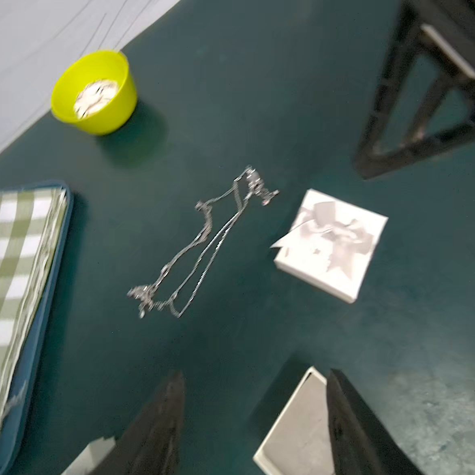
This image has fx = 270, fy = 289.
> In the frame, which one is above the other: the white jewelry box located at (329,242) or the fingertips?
The white jewelry box located at (329,242).
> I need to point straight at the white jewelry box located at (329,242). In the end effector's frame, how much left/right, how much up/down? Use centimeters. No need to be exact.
Right 7 centimeters, then down 3 centimeters.
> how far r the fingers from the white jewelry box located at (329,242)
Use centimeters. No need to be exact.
17 centimeters.
